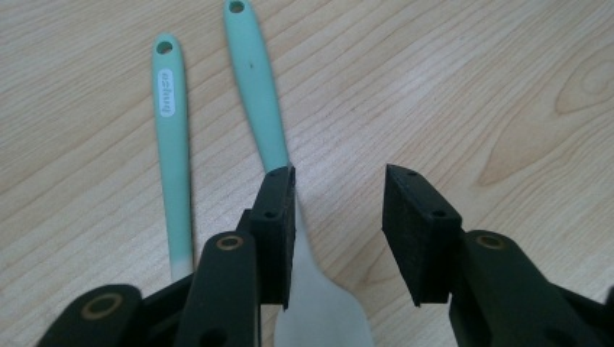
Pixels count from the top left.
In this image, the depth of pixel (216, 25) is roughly 16 centimetres.
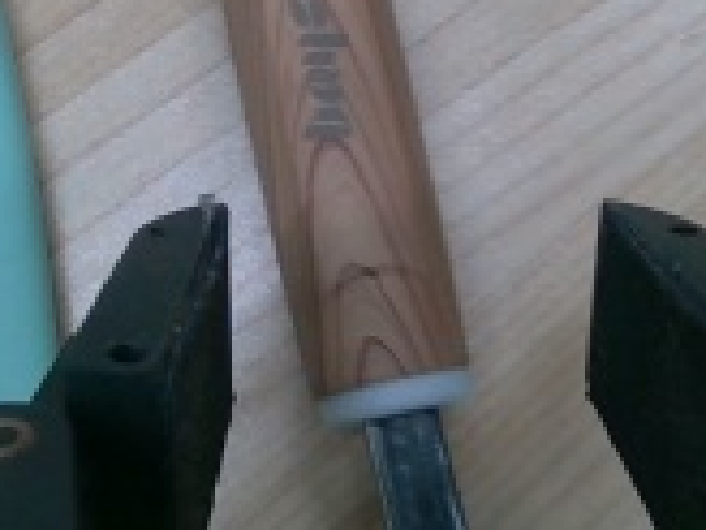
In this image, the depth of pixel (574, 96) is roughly 14 centimetres.
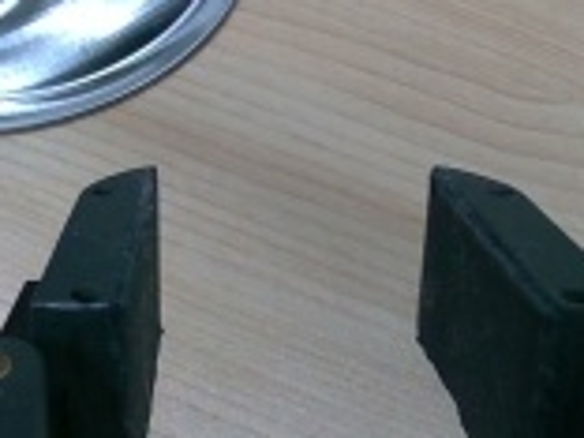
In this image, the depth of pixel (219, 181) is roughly 20 centimetres.
